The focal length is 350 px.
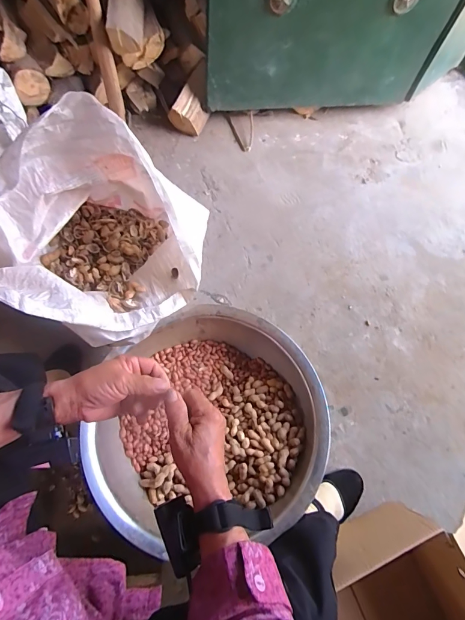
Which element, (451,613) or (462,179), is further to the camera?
(462,179)

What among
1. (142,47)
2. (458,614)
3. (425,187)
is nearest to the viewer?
(458,614)

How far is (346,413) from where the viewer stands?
2.514 feet

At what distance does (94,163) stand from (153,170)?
12.6 cm

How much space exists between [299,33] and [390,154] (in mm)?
432

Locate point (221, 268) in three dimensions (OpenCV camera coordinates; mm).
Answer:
(-29, -108, 890)

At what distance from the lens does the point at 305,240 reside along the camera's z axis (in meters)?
0.94

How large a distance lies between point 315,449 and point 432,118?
1150 mm

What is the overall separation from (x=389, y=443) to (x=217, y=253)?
596 millimetres

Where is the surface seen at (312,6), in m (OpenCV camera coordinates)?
(0.195, -0.744, 0.846)

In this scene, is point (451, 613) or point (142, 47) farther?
point (142, 47)

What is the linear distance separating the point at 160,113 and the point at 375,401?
102.8cm

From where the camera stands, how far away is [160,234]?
0.66 m

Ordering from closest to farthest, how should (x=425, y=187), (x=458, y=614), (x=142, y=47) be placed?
(x=458, y=614) < (x=142, y=47) < (x=425, y=187)

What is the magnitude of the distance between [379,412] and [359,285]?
0.32 m

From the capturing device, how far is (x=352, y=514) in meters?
0.66

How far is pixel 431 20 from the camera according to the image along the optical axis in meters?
0.90

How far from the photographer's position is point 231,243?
937 millimetres

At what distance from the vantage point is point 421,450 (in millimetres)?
716

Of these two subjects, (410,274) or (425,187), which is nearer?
(410,274)

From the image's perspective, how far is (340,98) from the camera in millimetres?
1062

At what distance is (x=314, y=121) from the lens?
3.697 ft

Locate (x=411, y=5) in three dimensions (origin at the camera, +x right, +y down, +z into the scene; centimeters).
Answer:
(44.3, -75.5, 85.6)
